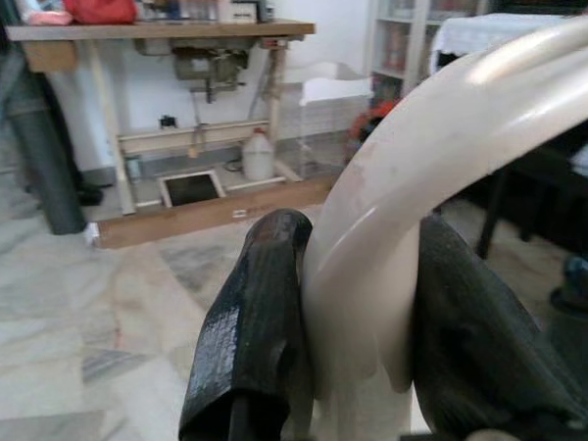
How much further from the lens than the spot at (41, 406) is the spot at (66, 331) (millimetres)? 175 mm
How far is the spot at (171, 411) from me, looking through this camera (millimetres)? 864 mm
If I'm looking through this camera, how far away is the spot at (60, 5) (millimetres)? 1307 mm
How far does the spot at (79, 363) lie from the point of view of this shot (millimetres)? 963 mm
